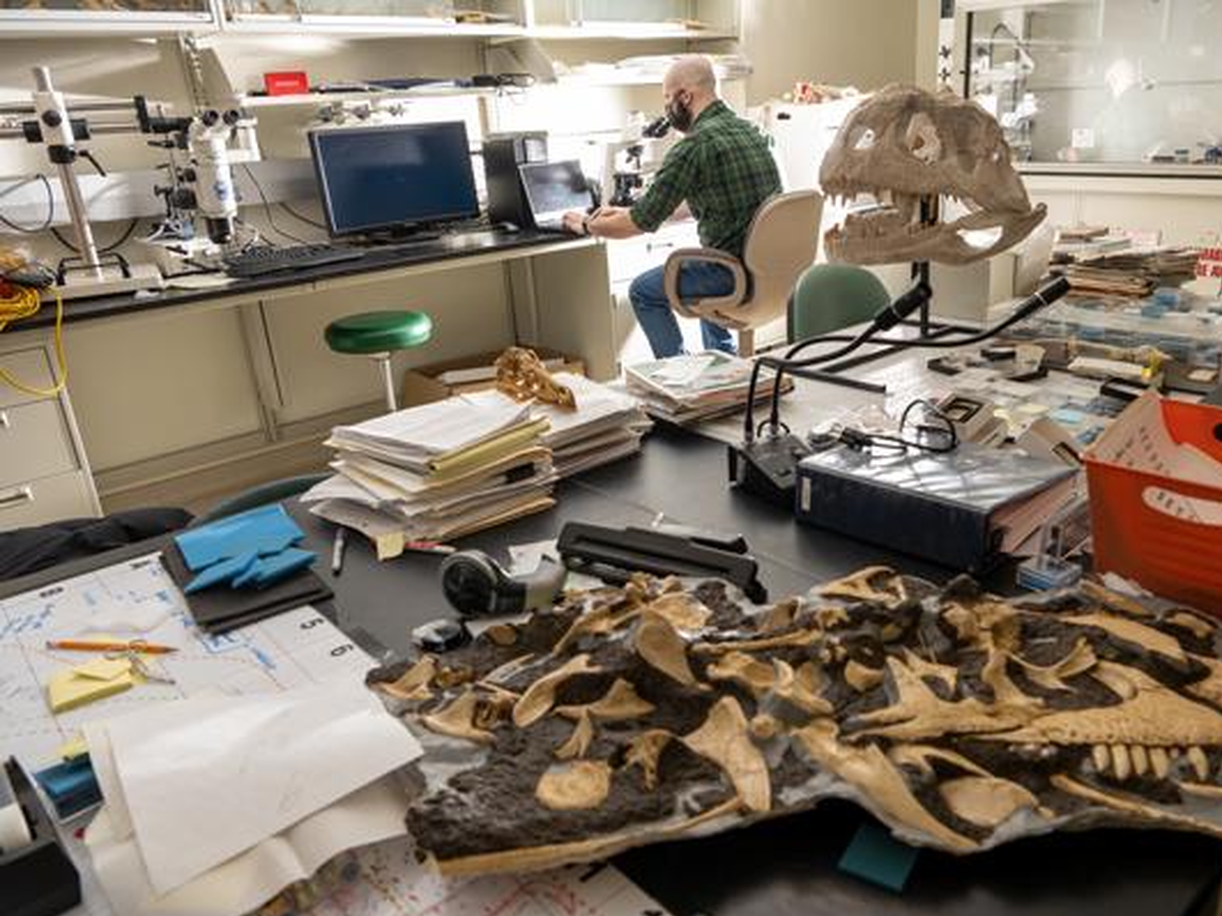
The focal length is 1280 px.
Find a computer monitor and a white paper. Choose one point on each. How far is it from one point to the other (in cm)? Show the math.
Computer monitor: pixel (394, 176), depth ≈ 349.1 cm
White paper: pixel (245, 769), depth ≈ 125.2 cm
Offset in the image plane ≈ 113.9 cm
Depth offset = 349.1 − 125.2 = 223.9 cm
Straight-line distance = √(offset in the image plane² + depth offset²) = √(113.9² + 223.9²) = 251.2 cm
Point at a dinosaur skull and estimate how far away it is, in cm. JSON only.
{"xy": [921, 171], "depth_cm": 188.2}
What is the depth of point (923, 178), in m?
1.882
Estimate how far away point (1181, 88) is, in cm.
412.5
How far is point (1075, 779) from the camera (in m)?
1.254
